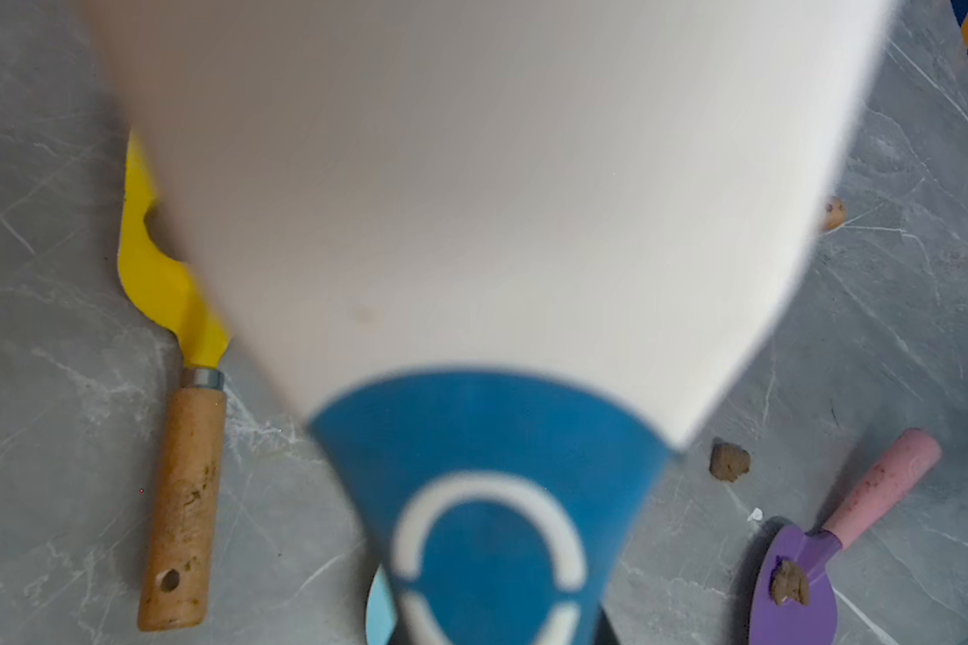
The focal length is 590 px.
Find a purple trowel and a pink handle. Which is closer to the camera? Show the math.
Purple trowel: at (790, 633), depth ≈ 34.9 cm
Pink handle: at (907, 461), depth ≈ 39.8 cm
Depths: 34.9 < 39.8
Answer: purple trowel
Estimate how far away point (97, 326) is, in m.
0.238
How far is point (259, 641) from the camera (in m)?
0.239
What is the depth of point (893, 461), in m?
0.400
